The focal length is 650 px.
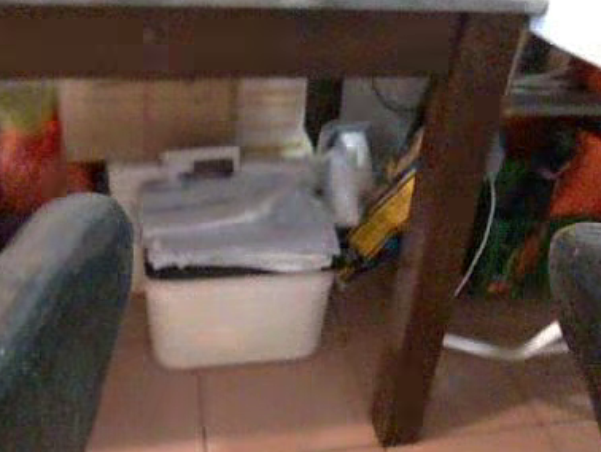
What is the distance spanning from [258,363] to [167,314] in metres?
0.193

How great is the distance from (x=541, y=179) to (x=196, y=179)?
0.606m

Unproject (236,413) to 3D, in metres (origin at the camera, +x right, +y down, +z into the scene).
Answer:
(-0.100, 0.291, 1.021)

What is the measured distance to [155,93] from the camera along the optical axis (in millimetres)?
1045

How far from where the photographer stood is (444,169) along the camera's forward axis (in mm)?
720

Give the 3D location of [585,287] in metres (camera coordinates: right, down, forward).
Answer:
(0.041, 0.009, 0.092)

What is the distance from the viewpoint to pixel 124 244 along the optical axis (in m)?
0.096

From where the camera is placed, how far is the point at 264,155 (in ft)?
3.856

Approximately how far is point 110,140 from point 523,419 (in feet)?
2.687

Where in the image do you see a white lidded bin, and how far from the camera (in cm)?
[236, 258], 96.7 cm

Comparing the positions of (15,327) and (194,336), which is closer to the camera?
(15,327)

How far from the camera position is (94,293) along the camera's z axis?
0.270 feet

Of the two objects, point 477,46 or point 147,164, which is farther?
point 147,164

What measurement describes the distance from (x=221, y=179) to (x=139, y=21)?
552 mm

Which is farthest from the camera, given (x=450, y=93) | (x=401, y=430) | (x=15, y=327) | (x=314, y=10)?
(x=401, y=430)

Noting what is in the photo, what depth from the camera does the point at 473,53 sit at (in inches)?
25.11

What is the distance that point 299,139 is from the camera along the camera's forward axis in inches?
46.59

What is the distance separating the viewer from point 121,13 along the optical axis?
54.5 cm
